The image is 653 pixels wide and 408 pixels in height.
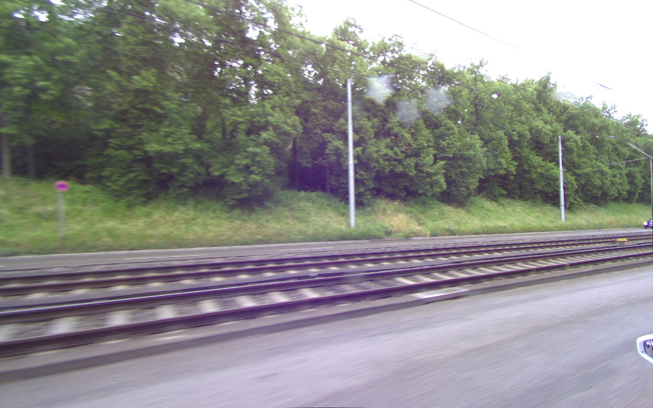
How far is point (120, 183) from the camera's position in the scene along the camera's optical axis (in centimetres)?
1852

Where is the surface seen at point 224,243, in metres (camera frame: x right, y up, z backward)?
(-5.53, -1.88, -17.72)

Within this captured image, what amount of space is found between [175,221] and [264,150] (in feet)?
20.6

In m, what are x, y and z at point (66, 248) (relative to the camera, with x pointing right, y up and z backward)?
(-11.23, -1.74, -14.33)

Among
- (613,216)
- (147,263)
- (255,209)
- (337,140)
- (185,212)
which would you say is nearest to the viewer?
(147,263)

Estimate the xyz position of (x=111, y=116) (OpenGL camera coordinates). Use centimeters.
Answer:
(-1222, 483, -1877)

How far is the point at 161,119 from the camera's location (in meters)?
19.8

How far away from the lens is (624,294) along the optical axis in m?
6.06

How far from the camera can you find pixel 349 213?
932 inches

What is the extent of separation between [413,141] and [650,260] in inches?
858

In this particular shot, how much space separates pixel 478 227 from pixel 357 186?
1149cm

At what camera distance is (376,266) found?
367 inches

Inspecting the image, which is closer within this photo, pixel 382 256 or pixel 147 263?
pixel 147 263

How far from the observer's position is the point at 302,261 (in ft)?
30.7

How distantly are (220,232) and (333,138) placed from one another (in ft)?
39.4

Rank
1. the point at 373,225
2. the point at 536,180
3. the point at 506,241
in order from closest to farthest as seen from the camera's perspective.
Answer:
1. the point at 506,241
2. the point at 373,225
3. the point at 536,180

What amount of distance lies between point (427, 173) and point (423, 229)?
623cm

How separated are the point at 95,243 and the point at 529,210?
4135 cm

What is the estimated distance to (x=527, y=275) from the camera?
23.6 ft

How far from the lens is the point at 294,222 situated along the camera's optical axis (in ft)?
71.2

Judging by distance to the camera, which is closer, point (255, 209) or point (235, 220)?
point (235, 220)

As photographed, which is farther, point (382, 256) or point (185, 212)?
point (185, 212)

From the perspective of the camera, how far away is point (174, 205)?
1946 cm
